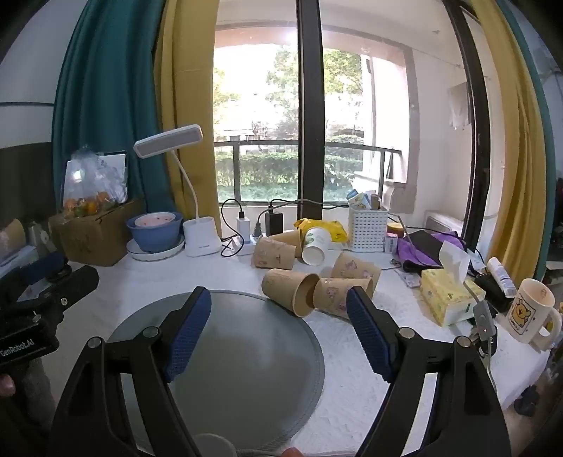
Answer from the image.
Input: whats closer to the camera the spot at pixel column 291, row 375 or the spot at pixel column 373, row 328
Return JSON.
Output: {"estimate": "spot at pixel column 373, row 328"}
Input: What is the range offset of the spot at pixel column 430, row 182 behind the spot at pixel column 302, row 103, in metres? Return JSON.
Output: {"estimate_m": 1.358}
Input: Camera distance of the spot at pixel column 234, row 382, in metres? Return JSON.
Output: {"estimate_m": 0.198}
